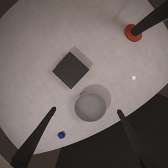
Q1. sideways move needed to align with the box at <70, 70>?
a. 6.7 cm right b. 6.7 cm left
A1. b

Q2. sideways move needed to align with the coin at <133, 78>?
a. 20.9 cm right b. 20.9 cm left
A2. a

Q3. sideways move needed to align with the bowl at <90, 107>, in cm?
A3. 1.2 cm right

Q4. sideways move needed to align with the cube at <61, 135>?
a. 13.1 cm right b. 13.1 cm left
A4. b

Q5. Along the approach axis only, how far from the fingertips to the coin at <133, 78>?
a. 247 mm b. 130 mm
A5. a

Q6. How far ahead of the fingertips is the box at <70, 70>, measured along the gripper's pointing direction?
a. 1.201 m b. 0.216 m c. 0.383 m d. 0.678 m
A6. b

